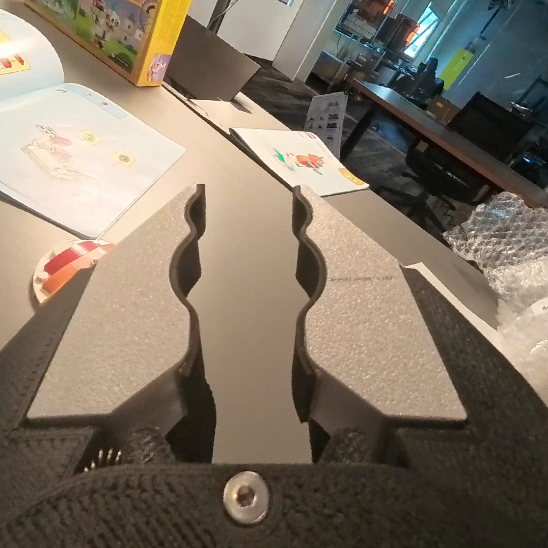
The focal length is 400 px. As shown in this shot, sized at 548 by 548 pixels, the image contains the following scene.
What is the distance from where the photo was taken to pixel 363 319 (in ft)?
0.274

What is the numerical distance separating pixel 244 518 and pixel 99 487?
0.020 metres

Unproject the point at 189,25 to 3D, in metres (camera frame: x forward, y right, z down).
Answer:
(0.544, -0.129, -0.379)

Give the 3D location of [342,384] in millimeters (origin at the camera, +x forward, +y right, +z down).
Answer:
(72, 11, 18)

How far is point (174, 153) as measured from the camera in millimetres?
335

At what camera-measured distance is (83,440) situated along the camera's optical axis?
63 millimetres

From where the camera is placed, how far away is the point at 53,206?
21.8cm

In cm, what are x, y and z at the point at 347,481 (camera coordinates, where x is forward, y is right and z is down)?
(5.6, 0.9, 2.6)

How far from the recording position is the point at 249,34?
4.326 m

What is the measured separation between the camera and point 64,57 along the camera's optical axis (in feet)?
1.198

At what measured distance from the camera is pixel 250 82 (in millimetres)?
3831

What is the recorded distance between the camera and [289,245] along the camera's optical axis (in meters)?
0.323

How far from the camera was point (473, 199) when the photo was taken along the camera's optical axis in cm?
266.2
